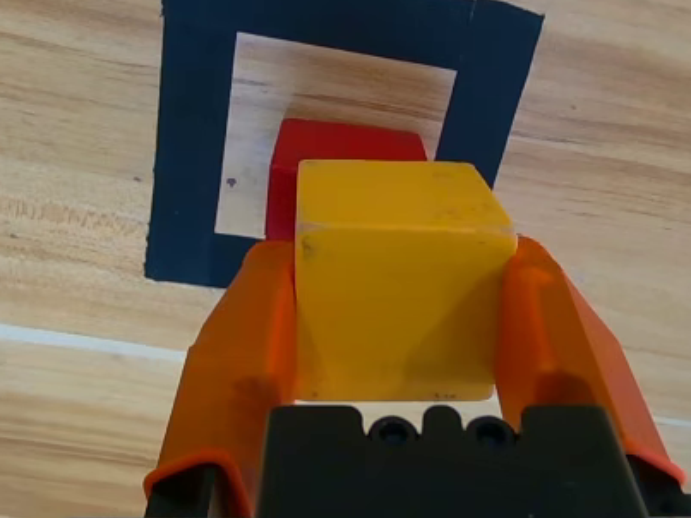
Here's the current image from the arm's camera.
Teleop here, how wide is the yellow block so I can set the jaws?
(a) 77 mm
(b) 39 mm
(b) 39 mm
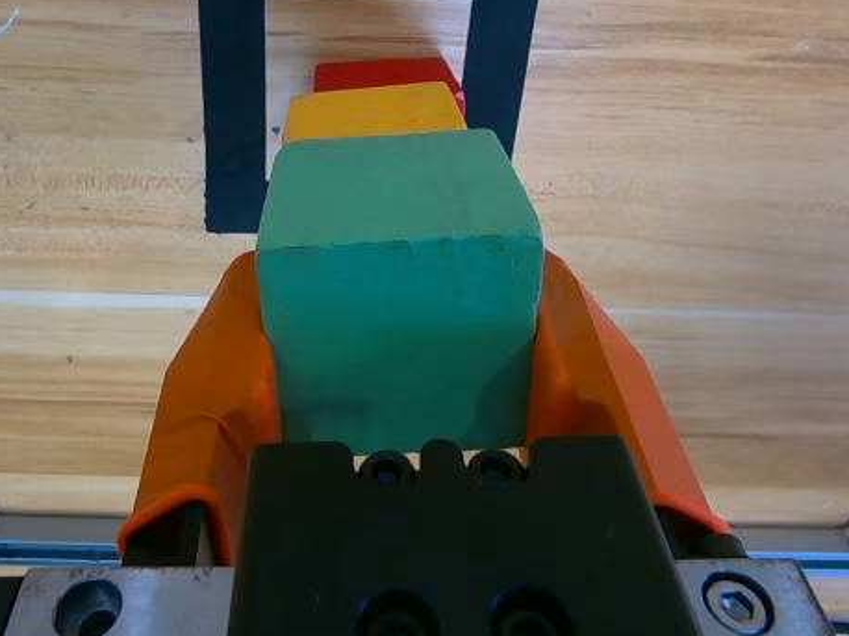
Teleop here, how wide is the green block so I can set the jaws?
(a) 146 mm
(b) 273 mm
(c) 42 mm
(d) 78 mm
(c) 42 mm
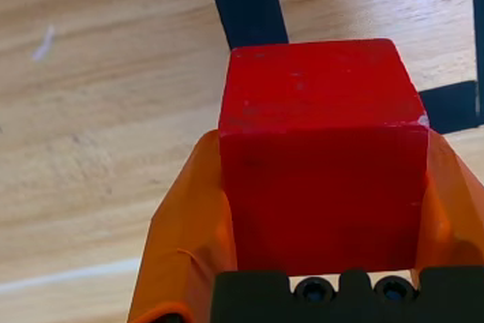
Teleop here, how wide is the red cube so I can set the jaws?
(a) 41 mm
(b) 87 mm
(a) 41 mm
